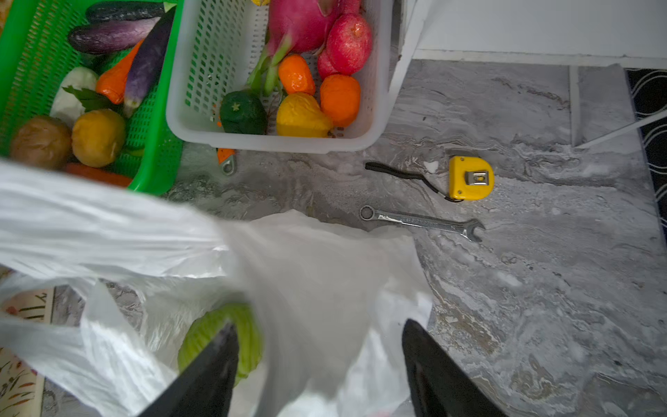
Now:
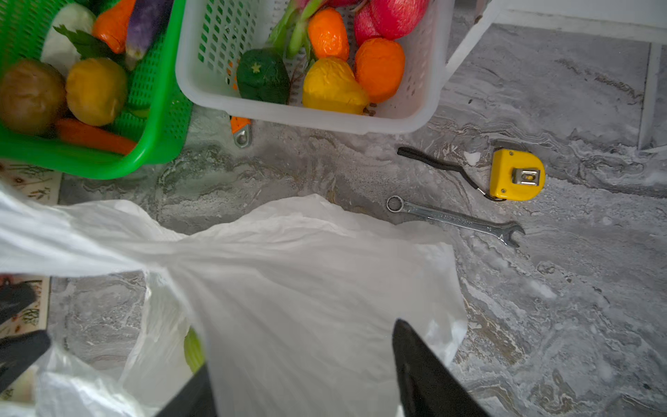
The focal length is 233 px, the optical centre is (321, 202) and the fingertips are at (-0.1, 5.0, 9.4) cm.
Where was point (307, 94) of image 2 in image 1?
[279, 124]
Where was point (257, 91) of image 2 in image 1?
[238, 125]
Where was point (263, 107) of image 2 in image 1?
[243, 139]
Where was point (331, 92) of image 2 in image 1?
[299, 121]
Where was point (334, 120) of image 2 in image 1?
[305, 144]
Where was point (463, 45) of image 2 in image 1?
[395, 76]
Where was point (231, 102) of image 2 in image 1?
[216, 137]
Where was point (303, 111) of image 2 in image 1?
[278, 138]
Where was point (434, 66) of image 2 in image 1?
[379, 93]
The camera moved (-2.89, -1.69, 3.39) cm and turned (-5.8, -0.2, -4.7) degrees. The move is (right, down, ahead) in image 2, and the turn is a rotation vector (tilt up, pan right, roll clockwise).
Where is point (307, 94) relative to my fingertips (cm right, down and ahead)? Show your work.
In image 1: (279, 124)
Lens distortion: small
Corrected for the turn = (279, 124) rotated by (5.8, 0.2, 4.7) degrees = (286, 93)
Parallax in x = 286 - 307 = -21 px
Pixels from centre = 286 - 321 = -35 px
Depth = (focal length * move right - pixels from centre * move ahead) / parallax = (233 * (-2.89) - (-35) * 3.39) / (-21) = (-673.37 - (-118.65)) / (-21) = -554.72 / (-21) = 26.4 cm
Right of the camera: about -1.6 cm
Down from the camera: about -11.4 cm
Offset = (right, down, depth) - fingertips = (-1.6, -11.4, 26.4) - (-0.1, 5.0, 9.4) = (-1.5, -16.4, 17.0) cm
Between the fingers? no
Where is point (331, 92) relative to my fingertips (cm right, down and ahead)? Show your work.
In image 1: (299, 121)
Lens distortion: small
Corrected for the turn = (299, 121) rotated by (5.8, 0.2, 4.7) degrees = (307, 92)
Parallax in x = 307 - 331 = -24 px
Pixels from centre = 307 - 321 = -14 px
Depth = (focal length * move right - pixels from centre * move ahead) / parallax = (233 * (-2.89) - (-14) * 3.39) / (-24) = (-673.37 - (-47.46)) / (-24) = -625.91 / (-24) = 26.1 cm
Right of the camera: about 1.1 cm
Down from the camera: about -11.5 cm
Offset = (right, down, depth) - fingertips = (1.1, -11.5, 26.1) - (-0.1, 5.0, 9.4) = (1.2, -16.5, 16.7) cm
Between the fingers? no
